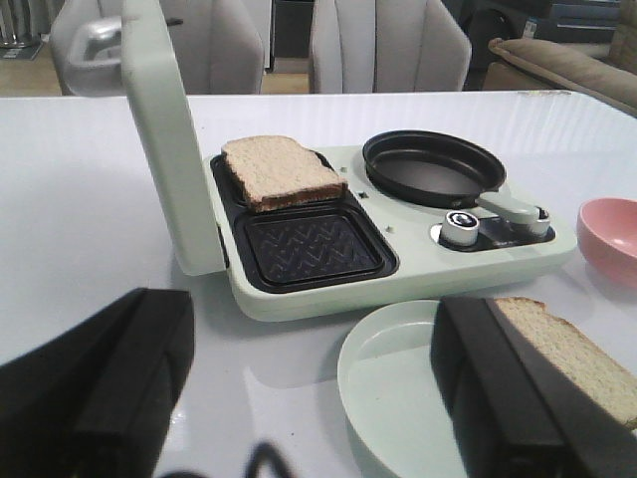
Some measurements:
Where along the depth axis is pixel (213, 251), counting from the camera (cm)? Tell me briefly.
Depth: 33.4 cm.
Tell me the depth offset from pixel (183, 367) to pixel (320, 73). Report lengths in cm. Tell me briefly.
117.4 cm, approximately.
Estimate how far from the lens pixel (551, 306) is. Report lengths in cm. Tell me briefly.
Pixel (551, 306) sits about 49.5 cm away.
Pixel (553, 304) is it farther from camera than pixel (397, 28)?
nope
